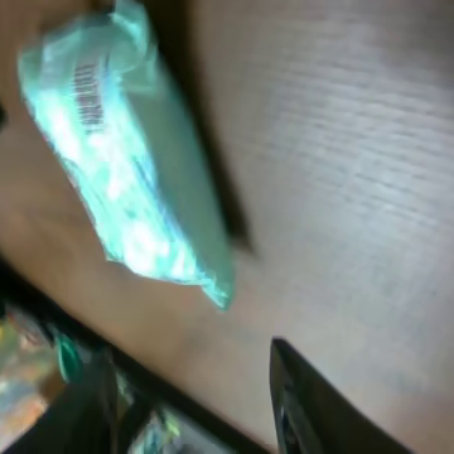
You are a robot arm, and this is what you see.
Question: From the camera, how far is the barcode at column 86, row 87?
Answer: approx. 0.133m

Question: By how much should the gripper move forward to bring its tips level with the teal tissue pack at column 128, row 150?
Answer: approx. 0.066m

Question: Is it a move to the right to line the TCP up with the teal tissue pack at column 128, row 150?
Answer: nope

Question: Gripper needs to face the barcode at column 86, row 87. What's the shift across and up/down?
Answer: left: 0.031m / up: 0.057m

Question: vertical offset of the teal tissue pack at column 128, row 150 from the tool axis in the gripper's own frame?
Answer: up: 0.036m

